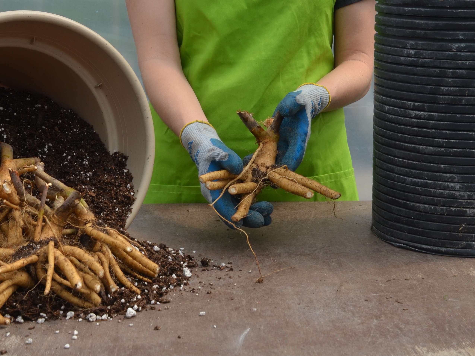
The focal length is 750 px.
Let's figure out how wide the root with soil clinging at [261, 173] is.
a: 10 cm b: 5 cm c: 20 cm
c: 20 cm
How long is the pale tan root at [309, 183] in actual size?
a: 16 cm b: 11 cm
b: 11 cm
